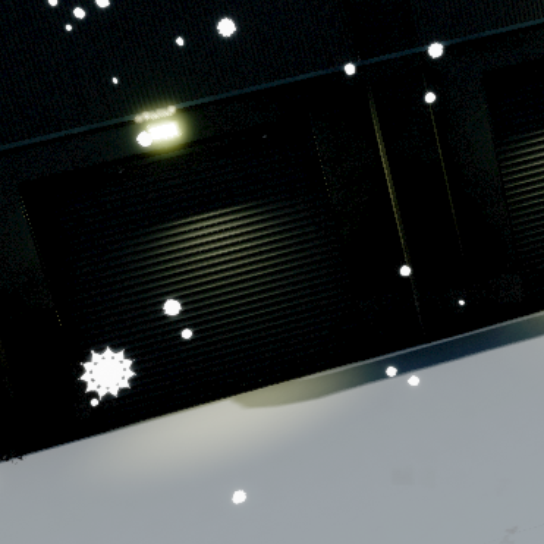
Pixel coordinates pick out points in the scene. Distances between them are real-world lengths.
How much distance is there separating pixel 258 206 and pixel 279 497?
516 centimetres

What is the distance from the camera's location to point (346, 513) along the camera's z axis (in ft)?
13.3

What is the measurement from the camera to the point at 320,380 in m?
7.78

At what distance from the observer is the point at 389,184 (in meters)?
7.88

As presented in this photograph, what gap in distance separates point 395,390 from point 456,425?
4.87 feet

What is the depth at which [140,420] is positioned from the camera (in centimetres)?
896

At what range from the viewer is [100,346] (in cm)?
888

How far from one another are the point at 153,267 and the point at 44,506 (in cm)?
395

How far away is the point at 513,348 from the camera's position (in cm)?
659

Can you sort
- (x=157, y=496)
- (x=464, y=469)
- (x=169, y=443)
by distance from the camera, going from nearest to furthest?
(x=464, y=469), (x=157, y=496), (x=169, y=443)

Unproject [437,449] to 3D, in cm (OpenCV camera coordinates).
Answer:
(172, 182, 460)

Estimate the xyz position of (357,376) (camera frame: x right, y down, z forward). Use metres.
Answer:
(1.43, 1.69, 7.48)

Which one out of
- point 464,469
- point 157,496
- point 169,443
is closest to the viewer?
point 464,469

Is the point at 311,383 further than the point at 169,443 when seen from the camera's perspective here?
Yes

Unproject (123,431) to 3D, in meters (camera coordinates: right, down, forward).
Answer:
(-2.39, 2.67, 8.20)

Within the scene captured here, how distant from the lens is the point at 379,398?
20.7 feet

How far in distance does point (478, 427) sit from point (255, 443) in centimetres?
282

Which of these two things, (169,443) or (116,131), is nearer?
(169,443)

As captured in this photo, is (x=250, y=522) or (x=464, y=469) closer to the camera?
(x=464, y=469)

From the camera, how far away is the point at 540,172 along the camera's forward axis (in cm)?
817

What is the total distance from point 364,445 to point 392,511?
1.28 meters

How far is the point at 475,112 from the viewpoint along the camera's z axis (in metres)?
7.82

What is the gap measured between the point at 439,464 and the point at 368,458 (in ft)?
2.60
